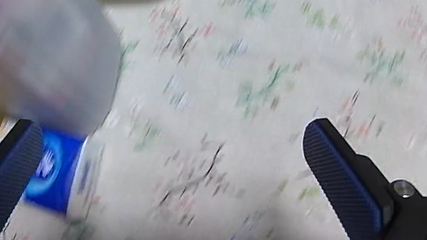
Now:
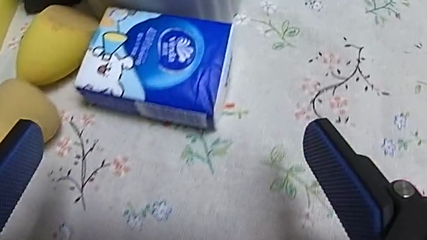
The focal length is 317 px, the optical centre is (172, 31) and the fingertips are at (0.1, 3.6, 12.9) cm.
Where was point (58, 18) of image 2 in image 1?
out of view
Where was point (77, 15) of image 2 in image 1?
out of view
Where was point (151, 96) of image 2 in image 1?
[30, 197]
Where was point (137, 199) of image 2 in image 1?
out of view
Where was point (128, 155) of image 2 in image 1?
[29, 232]
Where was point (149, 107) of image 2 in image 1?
[32, 203]
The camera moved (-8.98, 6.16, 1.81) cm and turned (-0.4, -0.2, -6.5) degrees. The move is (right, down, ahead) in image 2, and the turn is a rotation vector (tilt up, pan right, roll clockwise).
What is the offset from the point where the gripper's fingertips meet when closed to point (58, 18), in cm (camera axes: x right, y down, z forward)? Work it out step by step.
Same point in image 1: out of view, so can't triangulate
Depth by eye ≈ 17.2 cm
Right of the camera ≈ -6.5 cm
Down from the camera ≈ -0.7 cm
From the fingertips = (right, down, depth) - fingertips = (-6.5, -0.7, 17.2) - (0.1, 3.6, 12.9) = (-6.6, -4.3, 4.3) cm
Between the fingers? no
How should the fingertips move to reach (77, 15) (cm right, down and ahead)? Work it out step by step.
Same point in image 1: out of view, so can't triangulate
Depth by eye ≈ 18.4 cm
Right of the camera ≈ -5.7 cm
Down from the camera ≈ -1.0 cm
From the fingertips = (right, down, depth) - fingertips = (-5.7, -1.0, 18.4) - (0.1, 3.6, 12.9) = (-5.8, -4.6, 5.5) cm
Between the fingers? no
